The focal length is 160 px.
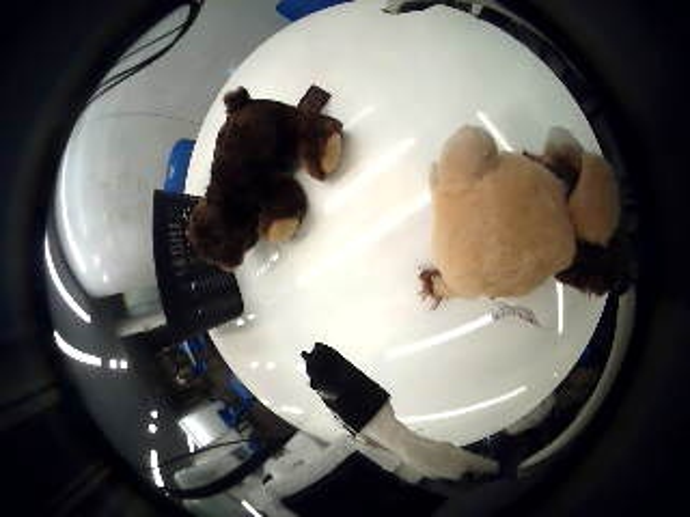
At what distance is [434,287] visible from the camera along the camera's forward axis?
0.330ft

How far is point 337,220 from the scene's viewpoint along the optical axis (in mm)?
151

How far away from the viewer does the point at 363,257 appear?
0.142 m

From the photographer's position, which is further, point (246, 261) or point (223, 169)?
point (246, 261)

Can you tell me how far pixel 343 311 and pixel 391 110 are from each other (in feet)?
0.644

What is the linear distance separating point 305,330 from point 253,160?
0.649 feet

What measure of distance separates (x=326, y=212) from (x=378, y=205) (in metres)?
0.052

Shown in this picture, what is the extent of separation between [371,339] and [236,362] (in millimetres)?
452

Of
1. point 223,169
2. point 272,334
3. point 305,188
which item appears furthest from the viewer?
point 272,334

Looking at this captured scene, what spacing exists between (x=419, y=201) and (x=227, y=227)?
0.558ft

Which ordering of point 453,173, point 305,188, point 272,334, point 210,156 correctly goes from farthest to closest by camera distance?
point 210,156 → point 272,334 → point 305,188 → point 453,173

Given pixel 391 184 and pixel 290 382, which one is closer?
pixel 391 184

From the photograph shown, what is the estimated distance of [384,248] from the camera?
13.2 centimetres

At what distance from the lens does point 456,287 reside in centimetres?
6.5

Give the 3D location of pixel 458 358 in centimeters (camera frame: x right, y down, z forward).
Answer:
(10.2, 9.1, 10.7)

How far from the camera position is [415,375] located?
127mm

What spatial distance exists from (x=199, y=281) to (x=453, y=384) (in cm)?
35.7

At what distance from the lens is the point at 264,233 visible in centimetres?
14.4

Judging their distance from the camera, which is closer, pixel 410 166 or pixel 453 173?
pixel 453 173

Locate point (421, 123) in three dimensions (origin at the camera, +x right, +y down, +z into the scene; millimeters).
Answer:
(66, -108, 102)

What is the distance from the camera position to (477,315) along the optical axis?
0.324 ft

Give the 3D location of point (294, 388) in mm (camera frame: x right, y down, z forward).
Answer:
(-83, 237, 229)

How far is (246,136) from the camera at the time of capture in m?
0.111
